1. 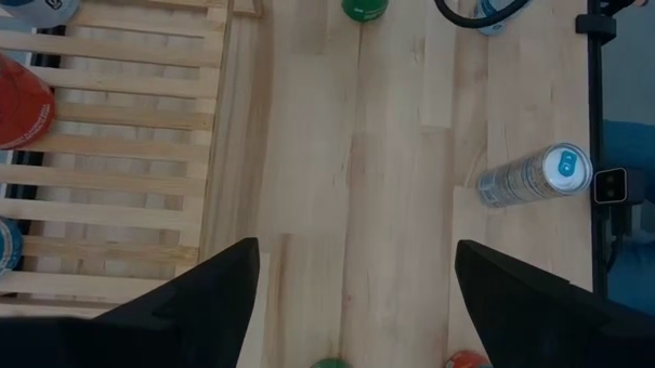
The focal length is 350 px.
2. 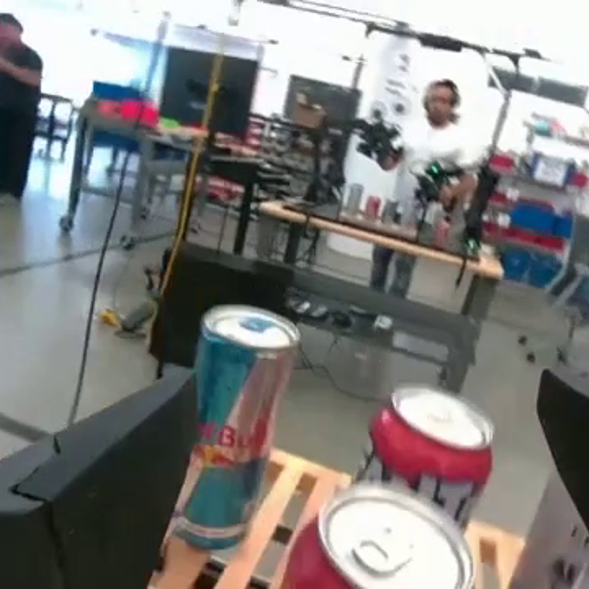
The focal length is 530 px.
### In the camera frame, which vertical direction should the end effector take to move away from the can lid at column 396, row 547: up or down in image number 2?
Up.

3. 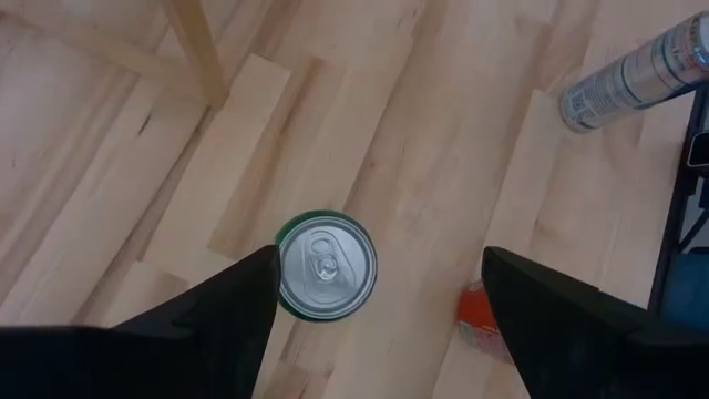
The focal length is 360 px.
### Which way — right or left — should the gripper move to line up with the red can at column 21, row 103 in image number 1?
Left.

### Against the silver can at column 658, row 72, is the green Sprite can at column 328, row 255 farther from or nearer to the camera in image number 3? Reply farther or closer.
Closer.

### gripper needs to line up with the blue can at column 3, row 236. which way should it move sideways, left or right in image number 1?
Left.

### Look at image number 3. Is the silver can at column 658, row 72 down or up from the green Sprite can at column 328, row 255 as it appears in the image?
Up.

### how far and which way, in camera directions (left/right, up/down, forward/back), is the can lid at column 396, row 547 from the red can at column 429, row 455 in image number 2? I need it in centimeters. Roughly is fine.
Left: 3 centimetres / down: 1 centimetre / back: 8 centimetres.

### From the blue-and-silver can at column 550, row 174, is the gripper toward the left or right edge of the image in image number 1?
Left.

